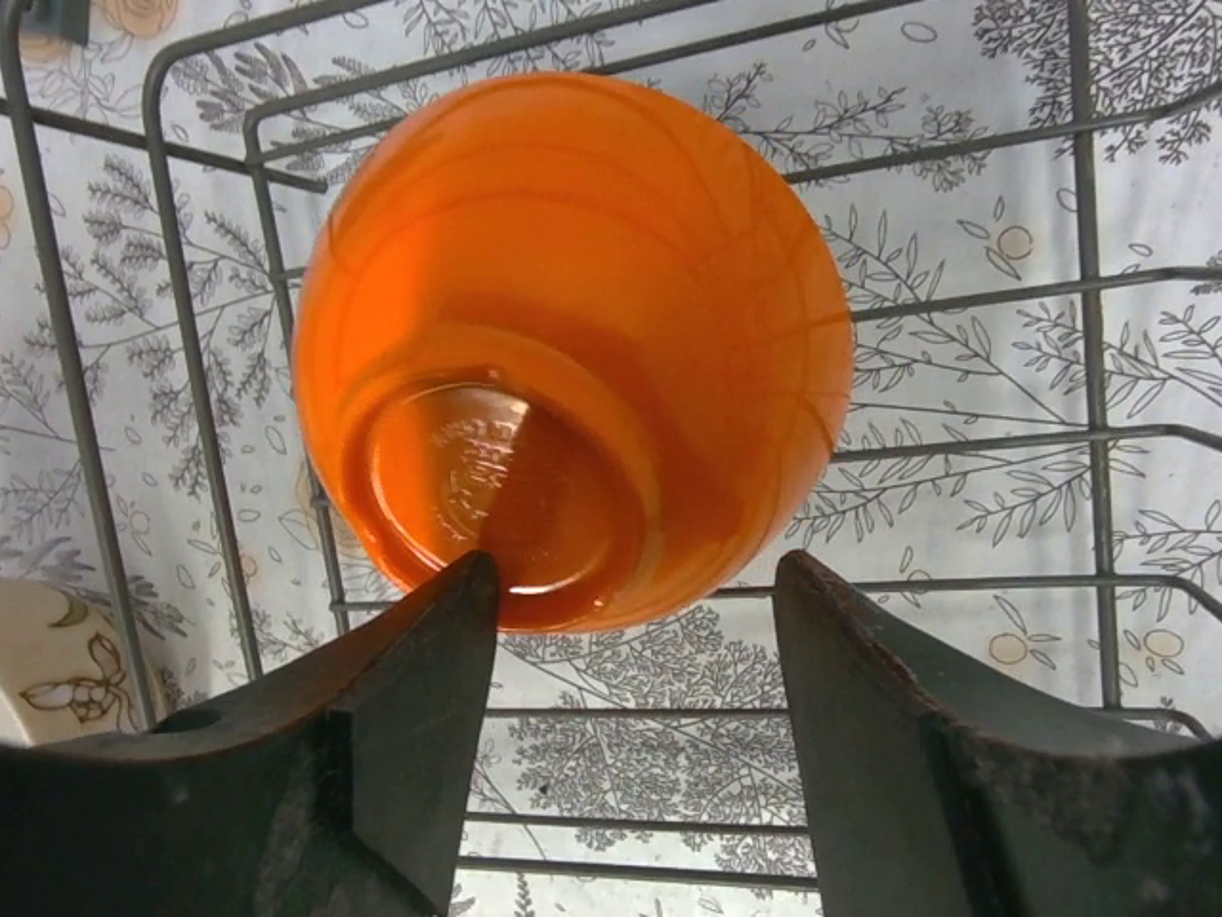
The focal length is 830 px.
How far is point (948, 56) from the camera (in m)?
0.183
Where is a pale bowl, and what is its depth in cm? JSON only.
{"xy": [33, 652], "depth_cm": 22.6}
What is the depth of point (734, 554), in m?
0.149
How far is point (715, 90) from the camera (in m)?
0.199
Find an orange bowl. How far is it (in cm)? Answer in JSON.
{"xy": [568, 344], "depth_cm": 12.7}
